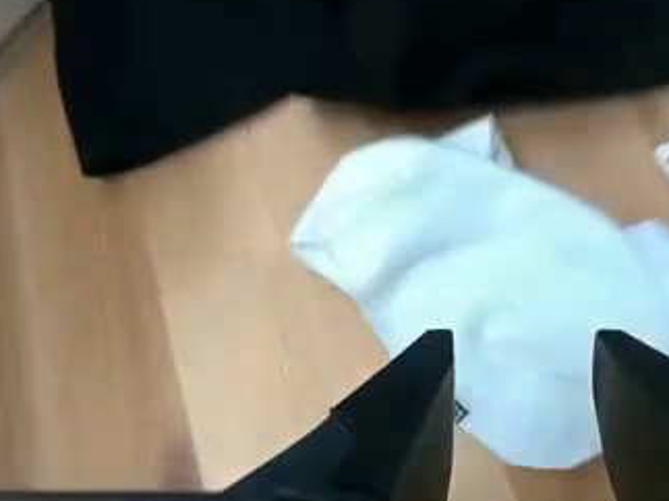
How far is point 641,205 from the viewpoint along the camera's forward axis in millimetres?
210

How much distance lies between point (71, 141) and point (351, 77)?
113 millimetres

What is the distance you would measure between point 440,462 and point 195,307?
0.156 m

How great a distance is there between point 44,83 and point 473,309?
0.191 meters

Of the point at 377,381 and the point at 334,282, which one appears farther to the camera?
the point at 334,282

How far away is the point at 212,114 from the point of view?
258 mm

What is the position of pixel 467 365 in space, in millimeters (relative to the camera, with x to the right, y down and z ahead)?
(40, 35, 199)

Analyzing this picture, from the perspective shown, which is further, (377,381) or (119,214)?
(119,214)

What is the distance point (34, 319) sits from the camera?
0.247 m

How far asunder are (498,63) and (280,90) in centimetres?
8.3

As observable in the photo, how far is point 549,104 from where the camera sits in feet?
0.758

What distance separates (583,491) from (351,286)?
9.3cm

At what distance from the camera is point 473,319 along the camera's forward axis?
20.1 centimetres

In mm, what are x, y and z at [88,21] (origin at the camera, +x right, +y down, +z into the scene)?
(-86, -82, 260)

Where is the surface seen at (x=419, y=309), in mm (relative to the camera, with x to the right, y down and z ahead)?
(27, 18, 206)

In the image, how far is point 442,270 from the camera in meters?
0.206

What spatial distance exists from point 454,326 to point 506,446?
38 mm

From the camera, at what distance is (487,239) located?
0.673 ft

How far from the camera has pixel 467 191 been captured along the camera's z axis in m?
0.209

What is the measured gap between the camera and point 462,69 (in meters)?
0.218
